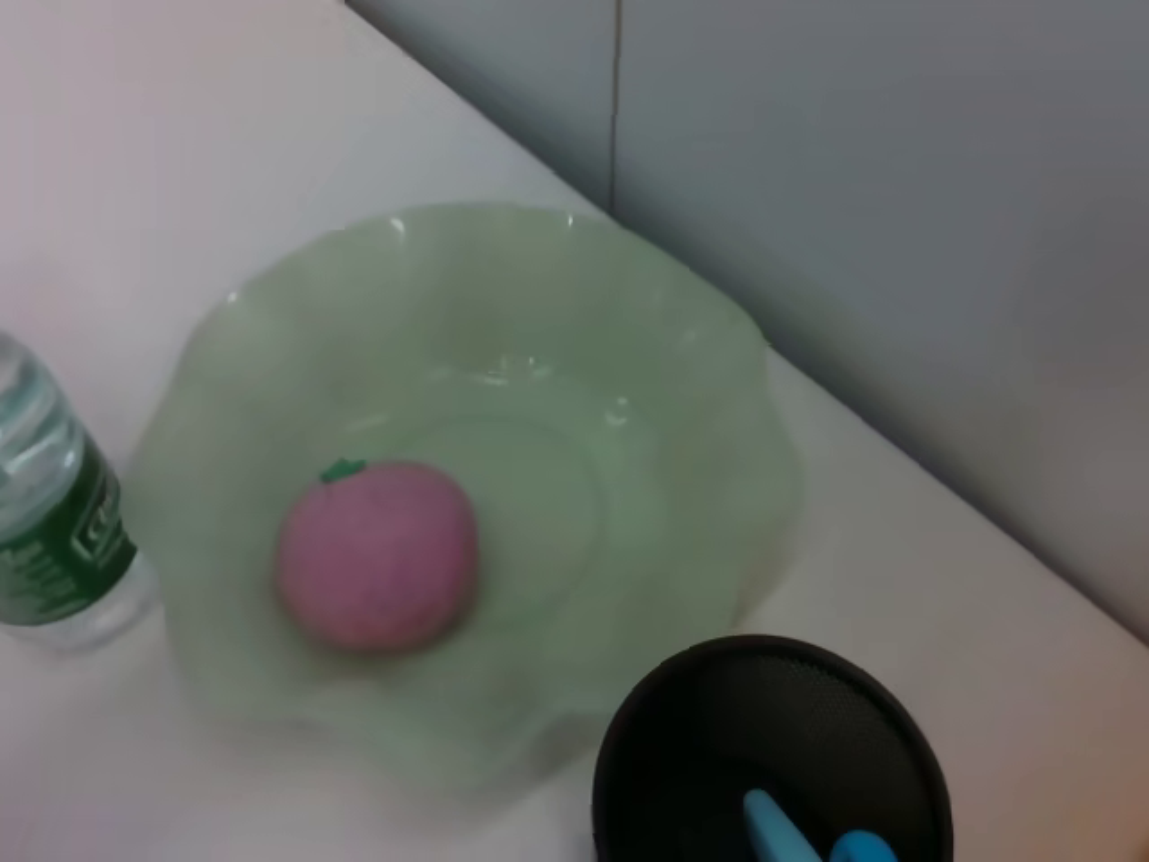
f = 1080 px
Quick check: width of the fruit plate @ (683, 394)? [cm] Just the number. 20.9
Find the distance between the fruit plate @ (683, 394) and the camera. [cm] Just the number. 40.2
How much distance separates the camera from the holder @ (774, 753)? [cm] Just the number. 28.7
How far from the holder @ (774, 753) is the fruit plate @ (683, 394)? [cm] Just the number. 15.2
